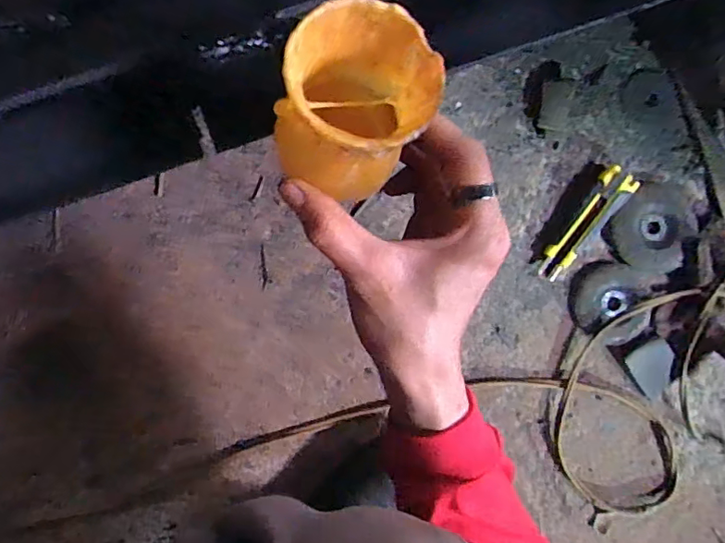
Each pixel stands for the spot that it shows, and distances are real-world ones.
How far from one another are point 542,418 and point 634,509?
14.1 cm

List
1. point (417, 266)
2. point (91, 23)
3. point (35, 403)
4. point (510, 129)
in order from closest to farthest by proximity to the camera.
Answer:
point (417, 266), point (91, 23), point (35, 403), point (510, 129)

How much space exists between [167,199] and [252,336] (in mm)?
160

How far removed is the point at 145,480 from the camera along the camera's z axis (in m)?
0.521

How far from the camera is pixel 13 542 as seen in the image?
0.493 meters

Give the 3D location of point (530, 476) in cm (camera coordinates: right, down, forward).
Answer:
(17.9, 22.1, 58.6)

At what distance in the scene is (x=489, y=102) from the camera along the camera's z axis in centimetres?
56.9

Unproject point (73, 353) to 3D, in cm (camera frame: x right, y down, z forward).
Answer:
(-28.0, 7.9, 51.2)

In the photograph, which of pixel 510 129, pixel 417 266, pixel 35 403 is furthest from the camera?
pixel 510 129

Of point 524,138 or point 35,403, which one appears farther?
point 524,138

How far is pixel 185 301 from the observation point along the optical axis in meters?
0.522

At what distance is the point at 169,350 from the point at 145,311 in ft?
0.146

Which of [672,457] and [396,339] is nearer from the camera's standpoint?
[396,339]

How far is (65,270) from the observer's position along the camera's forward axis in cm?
51.1

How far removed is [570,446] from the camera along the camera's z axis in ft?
1.921

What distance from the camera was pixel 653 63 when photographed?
57.6 cm

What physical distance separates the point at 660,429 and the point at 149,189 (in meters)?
0.591

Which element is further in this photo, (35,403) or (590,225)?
(590,225)

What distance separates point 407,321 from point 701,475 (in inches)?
20.72

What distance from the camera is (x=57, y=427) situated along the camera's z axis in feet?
1.671

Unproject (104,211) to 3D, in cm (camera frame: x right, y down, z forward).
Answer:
(-25.0, -5.8, 51.4)

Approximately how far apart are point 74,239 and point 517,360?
0.465 metres

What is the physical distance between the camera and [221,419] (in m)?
0.535
